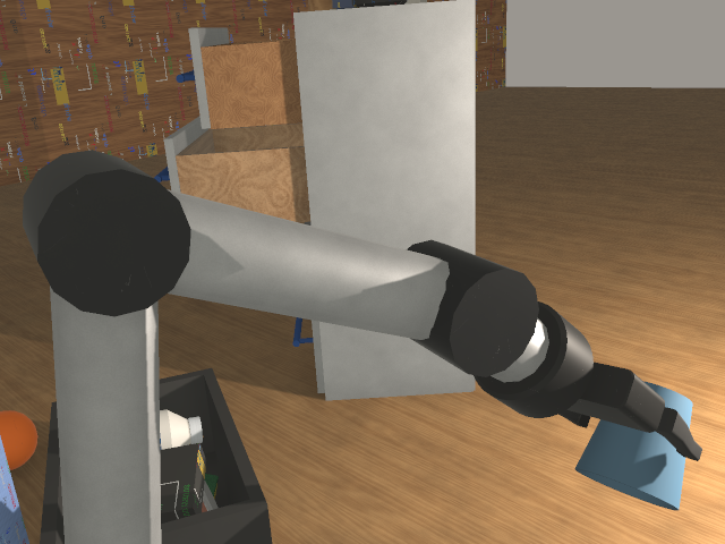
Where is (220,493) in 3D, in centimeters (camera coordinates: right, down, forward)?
(-17.5, 27.2, 83.1)

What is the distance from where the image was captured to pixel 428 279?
0.391m

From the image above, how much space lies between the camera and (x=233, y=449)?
715 mm

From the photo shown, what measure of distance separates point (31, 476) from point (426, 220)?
63.1 centimetres

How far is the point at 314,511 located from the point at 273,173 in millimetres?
439

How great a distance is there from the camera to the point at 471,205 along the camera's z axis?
3.086 feet

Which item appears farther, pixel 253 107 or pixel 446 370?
pixel 446 370

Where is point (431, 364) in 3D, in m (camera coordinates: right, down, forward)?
(0.102, 0.137, 1.020)

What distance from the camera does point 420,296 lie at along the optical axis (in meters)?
0.386

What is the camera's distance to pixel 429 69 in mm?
878

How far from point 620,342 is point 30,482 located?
0.928m

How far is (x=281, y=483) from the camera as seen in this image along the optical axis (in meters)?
0.850

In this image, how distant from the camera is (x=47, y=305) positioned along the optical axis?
1477mm

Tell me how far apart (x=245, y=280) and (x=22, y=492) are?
0.697 meters

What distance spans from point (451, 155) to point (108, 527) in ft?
2.253

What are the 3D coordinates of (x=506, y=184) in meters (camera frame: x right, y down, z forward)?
(0.482, -0.294, 2.306)

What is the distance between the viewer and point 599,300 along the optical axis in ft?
4.390

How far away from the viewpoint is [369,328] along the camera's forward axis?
39.1 centimetres

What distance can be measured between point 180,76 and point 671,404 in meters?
0.715
